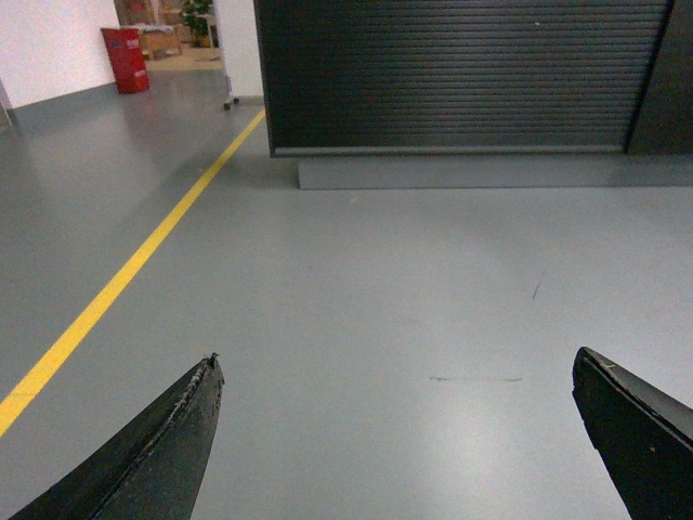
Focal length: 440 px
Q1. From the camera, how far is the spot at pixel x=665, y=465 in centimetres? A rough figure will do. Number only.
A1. 7

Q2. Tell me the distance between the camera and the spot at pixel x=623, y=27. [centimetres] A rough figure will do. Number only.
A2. 143

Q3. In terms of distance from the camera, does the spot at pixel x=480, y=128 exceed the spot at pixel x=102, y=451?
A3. yes

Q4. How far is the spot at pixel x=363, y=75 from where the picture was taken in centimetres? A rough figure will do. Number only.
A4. 152

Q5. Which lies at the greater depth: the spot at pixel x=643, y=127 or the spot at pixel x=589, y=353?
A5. spot at pixel x=643, y=127

